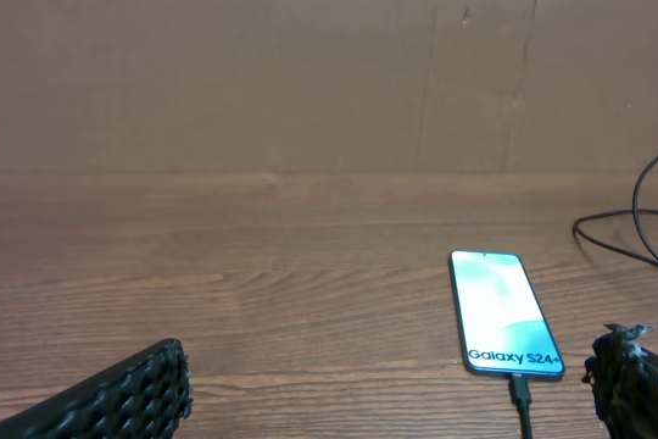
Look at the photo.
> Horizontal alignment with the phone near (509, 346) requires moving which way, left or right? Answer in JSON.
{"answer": "right"}
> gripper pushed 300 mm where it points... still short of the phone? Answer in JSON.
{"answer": false}
